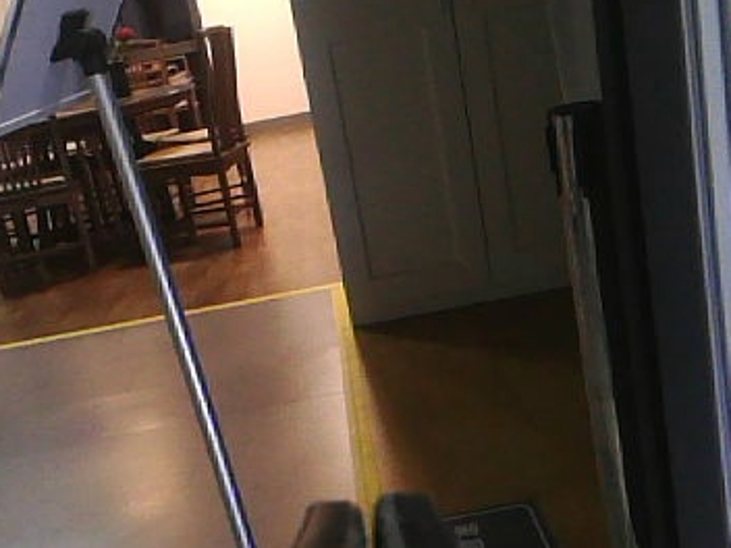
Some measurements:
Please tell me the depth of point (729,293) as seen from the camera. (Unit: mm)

593 millimetres, roughly.

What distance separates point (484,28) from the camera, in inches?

Somewhere near 125.8 inches.

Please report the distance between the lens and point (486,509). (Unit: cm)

Close to 210.9 centimetres.

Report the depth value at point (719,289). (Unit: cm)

59.6 centimetres from the camera.

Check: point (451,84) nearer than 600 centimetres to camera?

Yes

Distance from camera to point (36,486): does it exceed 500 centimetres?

No

